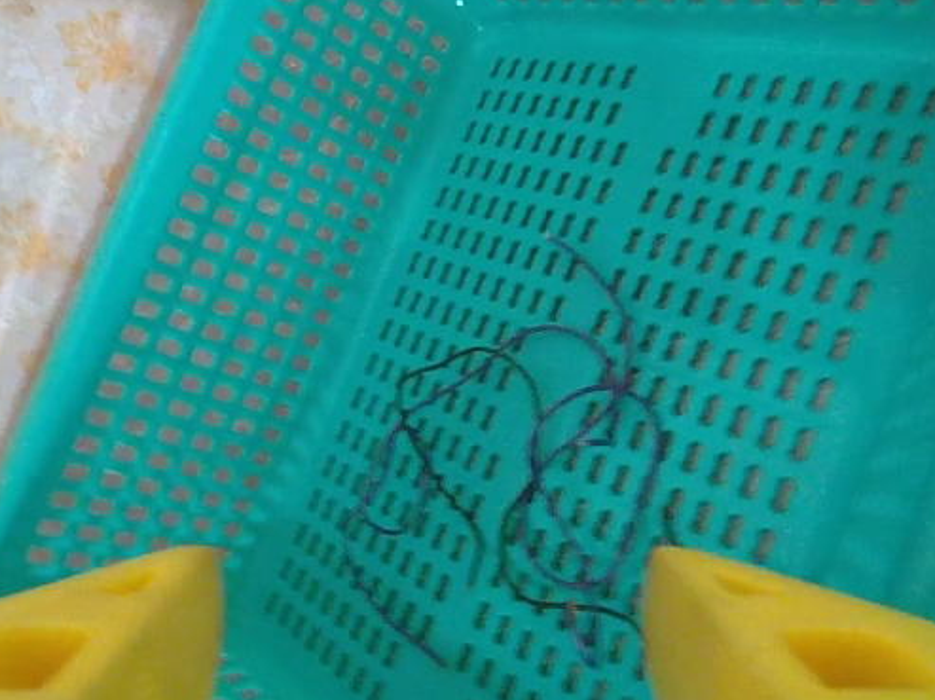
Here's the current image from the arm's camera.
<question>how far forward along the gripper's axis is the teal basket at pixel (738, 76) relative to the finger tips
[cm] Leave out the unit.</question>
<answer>18.7</answer>
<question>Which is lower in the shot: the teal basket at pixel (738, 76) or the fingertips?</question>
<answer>the fingertips</answer>
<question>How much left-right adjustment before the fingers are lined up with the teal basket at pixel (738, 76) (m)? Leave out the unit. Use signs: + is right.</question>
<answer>0.102</answer>
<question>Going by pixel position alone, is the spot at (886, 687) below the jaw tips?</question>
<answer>yes</answer>
